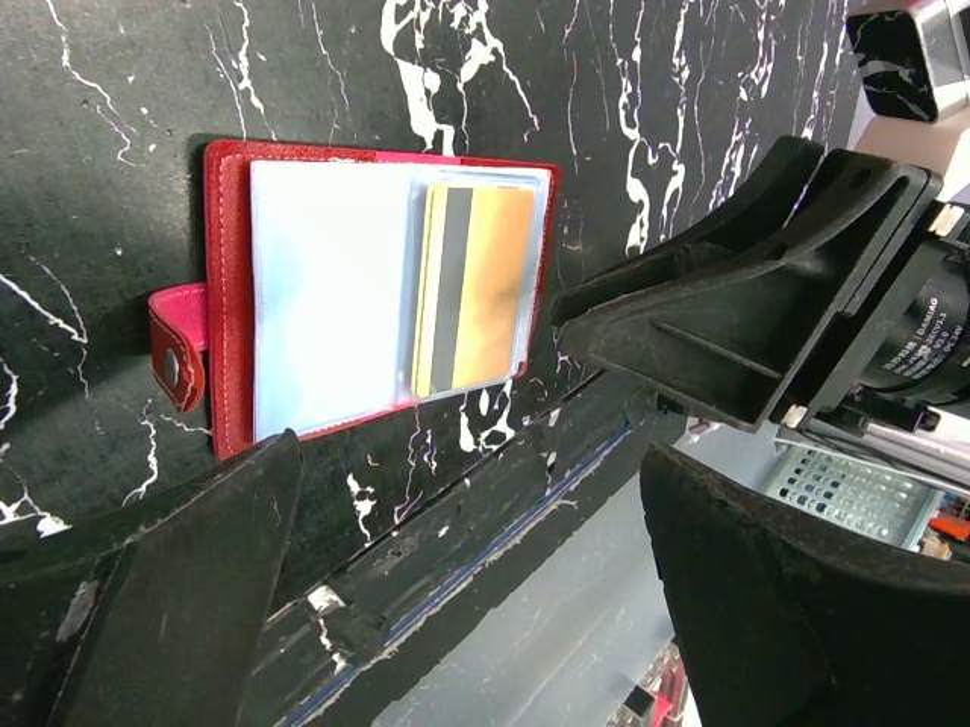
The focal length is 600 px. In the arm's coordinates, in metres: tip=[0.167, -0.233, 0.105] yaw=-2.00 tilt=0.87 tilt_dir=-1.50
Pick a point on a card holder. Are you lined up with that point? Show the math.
Card holder: pixel (217, 314)
Where the gripper would land if it went straight down: (295, 343)
Gap right in the image ≈ -0.022 m
Gap up in the image ≈ 0.016 m
Image right, in the arm's axes = (cos(yaw), sin(yaw)) = (cos(-2.00), sin(-2.00)) = (-0.416, -0.909)
Image up, in the arm's axes = (-sin(yaw), cos(yaw)) = (0.909, -0.416)
Move = gap right × image right + gap up × image up = -0.022 × (-0.416, -0.909) + 0.016 × (0.909, -0.416) = (0.024, 0.013) m
Goal = tip + move = (0.167, -0.233) + (0.024, 0.013) = (0.191, -0.220) m
Length of the move = √(0.024² + 0.013²) = 0.027 m
Lined up (within 0.02 m)? 0.027 ≥ 0.02, so no
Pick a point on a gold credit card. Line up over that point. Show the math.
Gold credit card: pixel (476, 226)
Where the gripper would land if it went straight down: (295, 343)
Gap right in the image ≈ 0.082 m
Gap up in the image ≈ 0.024 m
Image right, in the arm's axes = (cos(yaw), sin(yaw)) = (cos(-2.00), sin(-2.00)) = (-0.416, -0.909)
Image up, in the arm's axes = (-sin(yaw), cos(yaw)) = (0.909, -0.416)
Move = gap right × image right + gap up × image up = 0.082 × (-0.416, -0.909) + 0.024 × (0.909, -0.416) = (-0.012, -0.085) m
Goal = tip + move = (0.167, -0.233) + (-0.012, -0.085) = (0.155, -0.318) m
Length of the move = √((-0.012)² + (-0.085)²) = 0.086 m
Lined up before the move (within 0.02 m)? 0.086 ≥ 0.02, so no
